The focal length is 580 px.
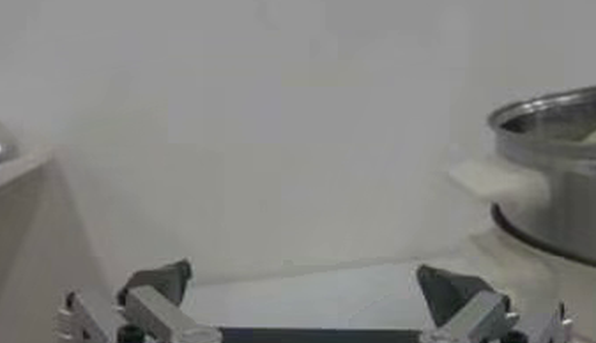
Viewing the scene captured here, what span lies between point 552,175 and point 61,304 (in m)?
0.666

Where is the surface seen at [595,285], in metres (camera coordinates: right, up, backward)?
(0.177, -0.067, -0.355)

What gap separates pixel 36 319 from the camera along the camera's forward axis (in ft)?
2.612

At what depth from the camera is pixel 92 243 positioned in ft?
2.527

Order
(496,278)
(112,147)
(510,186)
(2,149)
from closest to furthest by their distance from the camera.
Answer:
(510,186) → (496,278) → (2,149) → (112,147)

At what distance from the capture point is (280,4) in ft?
2.288

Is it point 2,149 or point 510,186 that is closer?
point 510,186

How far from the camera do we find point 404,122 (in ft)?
2.385

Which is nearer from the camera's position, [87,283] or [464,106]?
[464,106]

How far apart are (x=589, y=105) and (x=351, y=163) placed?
29.6 centimetres

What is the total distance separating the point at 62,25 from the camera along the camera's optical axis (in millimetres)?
707

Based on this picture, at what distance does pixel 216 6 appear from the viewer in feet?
2.292

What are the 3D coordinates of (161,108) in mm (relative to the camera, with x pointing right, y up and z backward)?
(-172, 80, -728)

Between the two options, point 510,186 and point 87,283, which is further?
point 87,283

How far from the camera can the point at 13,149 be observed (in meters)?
0.713

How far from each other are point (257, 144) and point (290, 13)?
0.167 m

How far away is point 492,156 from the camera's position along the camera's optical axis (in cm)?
42.6

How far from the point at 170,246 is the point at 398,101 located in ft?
1.145

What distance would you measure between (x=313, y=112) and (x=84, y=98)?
0.958 feet

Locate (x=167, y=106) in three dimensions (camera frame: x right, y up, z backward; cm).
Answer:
(-16.6, 8.2, -72.7)

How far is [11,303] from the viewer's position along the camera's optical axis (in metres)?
0.791

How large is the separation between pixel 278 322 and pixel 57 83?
1.319ft

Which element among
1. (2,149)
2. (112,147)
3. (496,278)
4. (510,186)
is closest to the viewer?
(510,186)
